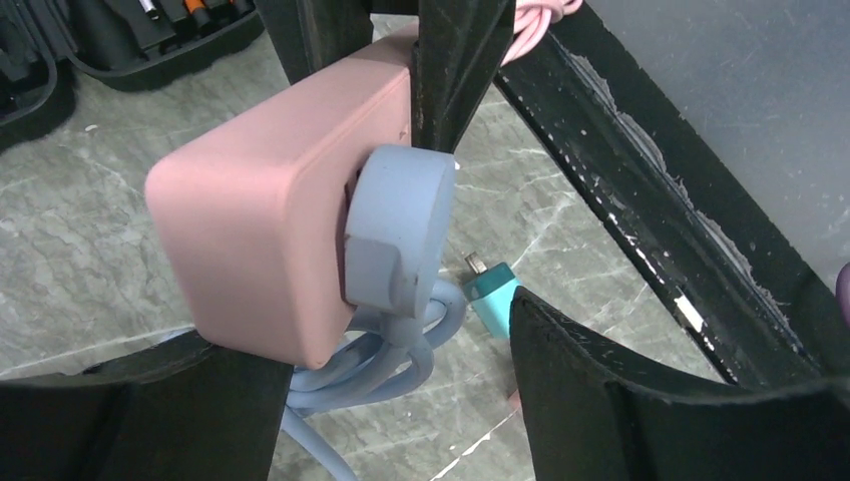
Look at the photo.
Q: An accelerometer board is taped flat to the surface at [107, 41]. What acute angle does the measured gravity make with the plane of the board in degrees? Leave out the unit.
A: 81
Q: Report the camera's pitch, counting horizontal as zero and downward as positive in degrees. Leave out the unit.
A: 75
